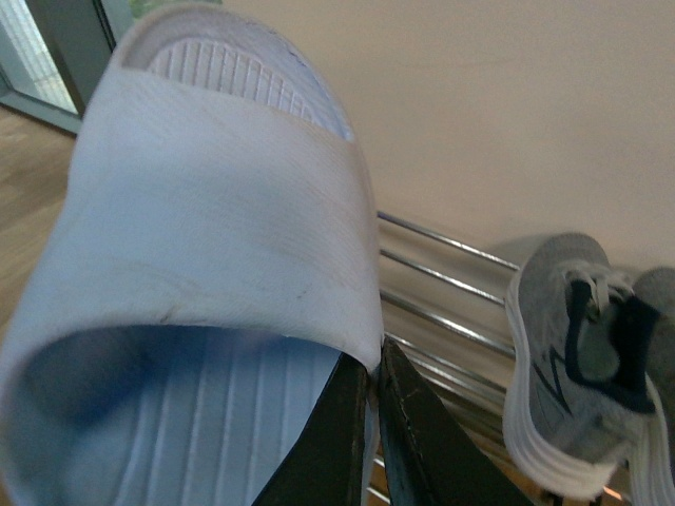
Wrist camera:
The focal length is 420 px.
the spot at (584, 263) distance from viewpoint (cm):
37.5
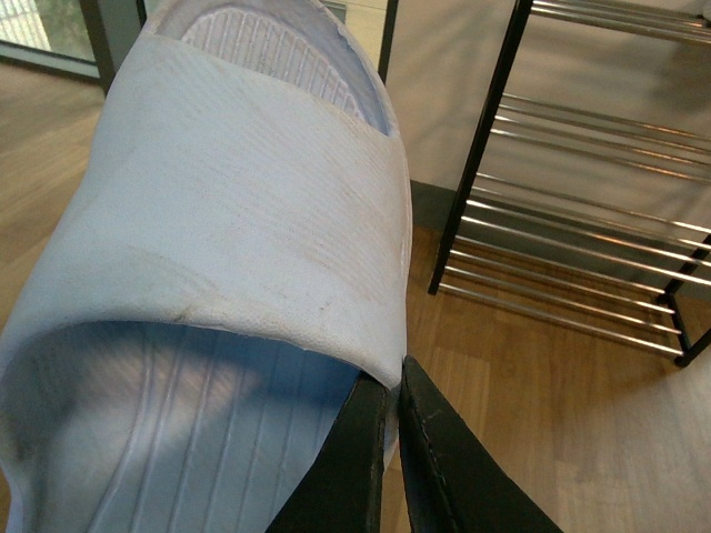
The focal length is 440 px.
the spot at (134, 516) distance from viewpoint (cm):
10.1
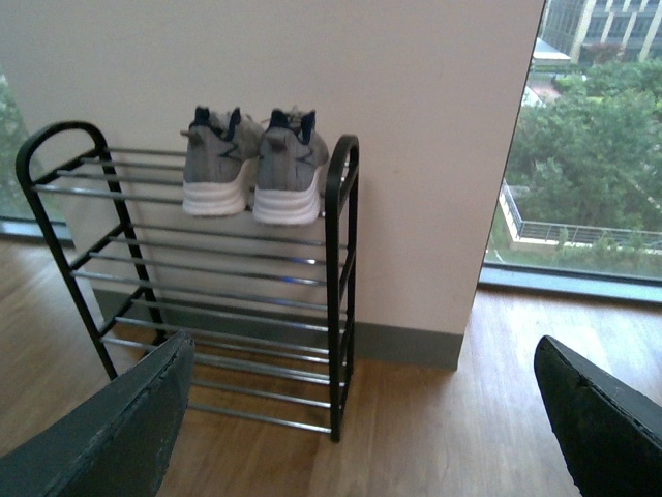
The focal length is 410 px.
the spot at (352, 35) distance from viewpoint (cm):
56.4
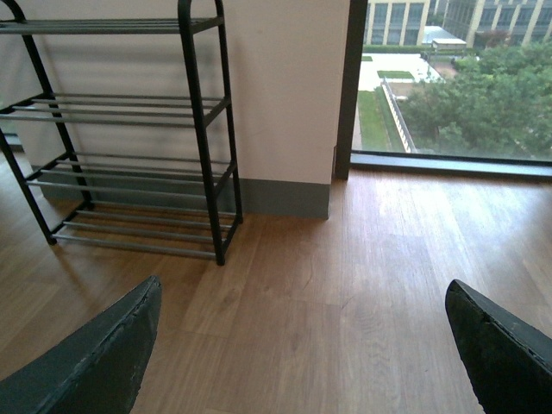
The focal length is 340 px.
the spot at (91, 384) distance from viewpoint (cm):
6.8
